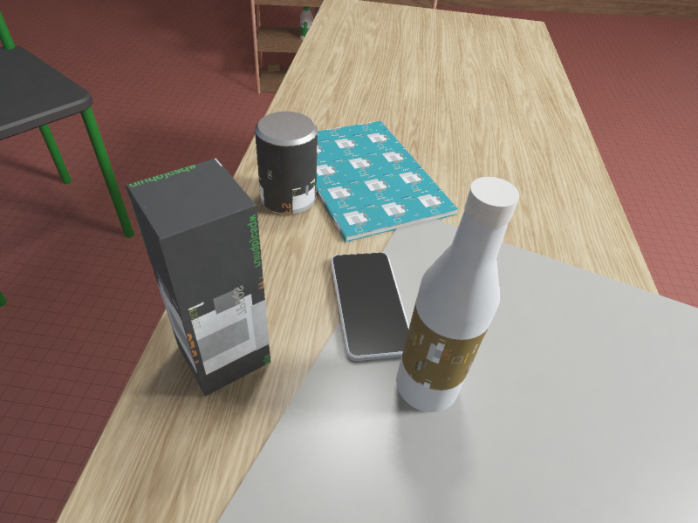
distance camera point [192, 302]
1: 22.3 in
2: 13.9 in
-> 2
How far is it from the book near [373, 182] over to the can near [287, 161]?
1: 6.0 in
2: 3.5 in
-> 1
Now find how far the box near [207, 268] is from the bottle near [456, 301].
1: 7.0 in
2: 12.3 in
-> 1
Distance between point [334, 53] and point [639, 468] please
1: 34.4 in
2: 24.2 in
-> 1
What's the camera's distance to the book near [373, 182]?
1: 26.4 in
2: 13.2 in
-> 1
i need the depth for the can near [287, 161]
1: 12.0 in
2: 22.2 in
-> 2
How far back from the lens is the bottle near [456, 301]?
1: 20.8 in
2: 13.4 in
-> 2
